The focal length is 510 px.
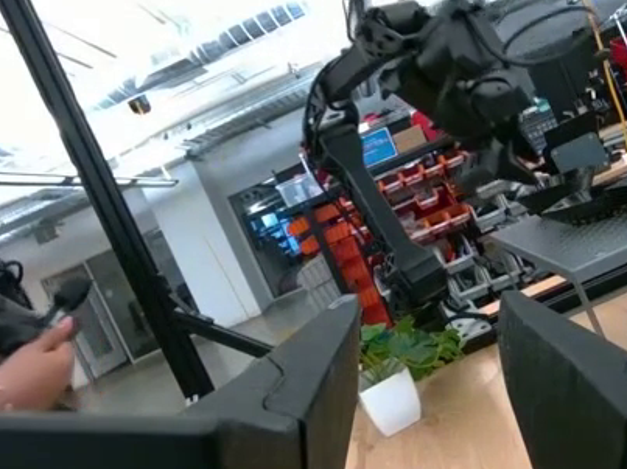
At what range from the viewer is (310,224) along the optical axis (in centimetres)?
270.3

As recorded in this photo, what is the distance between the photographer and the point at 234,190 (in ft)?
16.609

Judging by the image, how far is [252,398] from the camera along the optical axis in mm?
63

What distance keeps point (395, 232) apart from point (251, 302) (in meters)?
4.368

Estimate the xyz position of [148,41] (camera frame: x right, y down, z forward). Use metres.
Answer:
(-1.165, -1.391, 3.762)

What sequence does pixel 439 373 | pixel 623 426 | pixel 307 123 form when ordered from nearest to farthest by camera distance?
pixel 623 426 → pixel 439 373 → pixel 307 123

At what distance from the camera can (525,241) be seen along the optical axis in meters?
0.540

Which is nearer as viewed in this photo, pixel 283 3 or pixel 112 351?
pixel 283 3

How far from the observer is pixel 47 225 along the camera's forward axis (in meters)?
4.875

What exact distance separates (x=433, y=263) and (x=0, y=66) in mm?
3624

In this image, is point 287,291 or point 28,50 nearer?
point 28,50

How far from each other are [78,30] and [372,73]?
340.2cm

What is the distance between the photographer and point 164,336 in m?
0.745

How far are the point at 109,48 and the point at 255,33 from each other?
1.041 meters

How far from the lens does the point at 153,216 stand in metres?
5.089

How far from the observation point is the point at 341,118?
763 millimetres

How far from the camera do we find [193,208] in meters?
5.075

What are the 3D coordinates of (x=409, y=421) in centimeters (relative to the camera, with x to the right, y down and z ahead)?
(11.3, 21.7, 57.8)

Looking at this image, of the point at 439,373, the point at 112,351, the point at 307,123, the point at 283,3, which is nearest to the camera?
the point at 439,373

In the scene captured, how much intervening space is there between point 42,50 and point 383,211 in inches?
20.12

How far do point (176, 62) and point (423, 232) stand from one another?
8.720ft

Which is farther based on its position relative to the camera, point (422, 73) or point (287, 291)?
point (287, 291)

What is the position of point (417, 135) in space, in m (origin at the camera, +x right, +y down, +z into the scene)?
(0.469, -0.441, 2.212)
